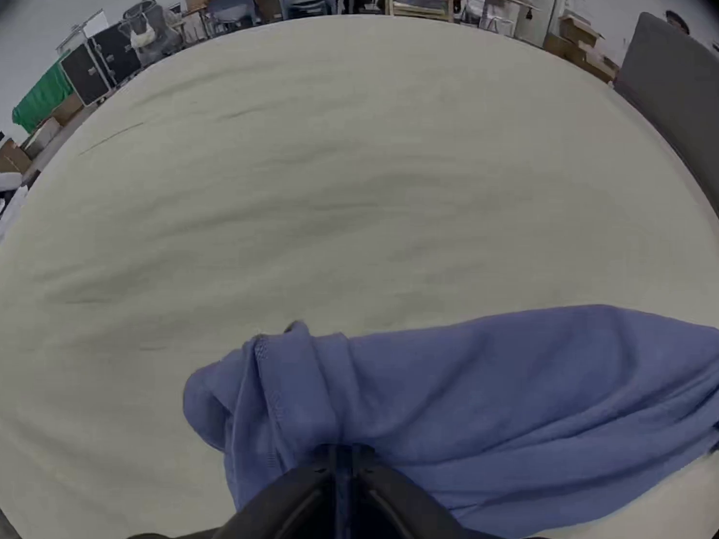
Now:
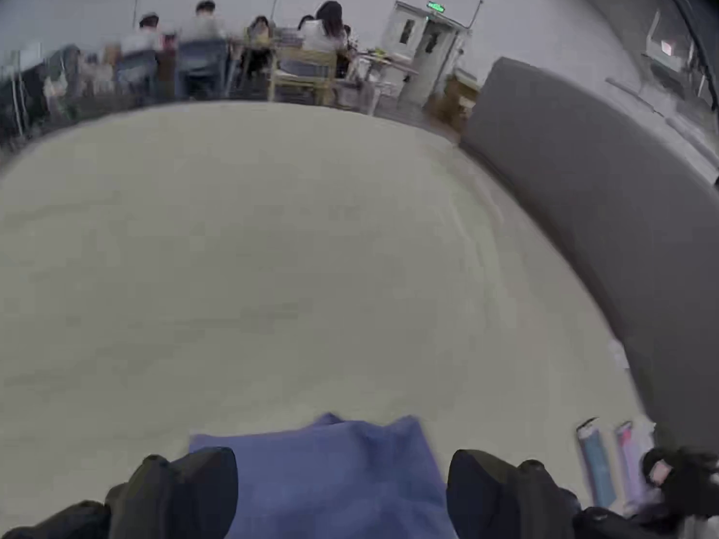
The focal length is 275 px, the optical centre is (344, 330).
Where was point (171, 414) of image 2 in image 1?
[533, 266]
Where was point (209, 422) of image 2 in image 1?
[579, 283]
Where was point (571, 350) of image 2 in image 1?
out of view
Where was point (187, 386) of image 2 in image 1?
[541, 234]
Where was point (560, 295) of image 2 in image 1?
out of view
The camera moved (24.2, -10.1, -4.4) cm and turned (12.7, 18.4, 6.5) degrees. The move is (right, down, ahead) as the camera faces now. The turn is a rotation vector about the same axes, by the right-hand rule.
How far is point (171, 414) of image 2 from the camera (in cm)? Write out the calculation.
In image 1: (533, 266)
Lens distortion: too large to triangulate
Depth by eye ≈ 23.6 cm
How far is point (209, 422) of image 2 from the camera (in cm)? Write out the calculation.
In image 1: (579, 283)
Lens distortion: too large to triangulate
Depth by eye ≈ 24.1 cm
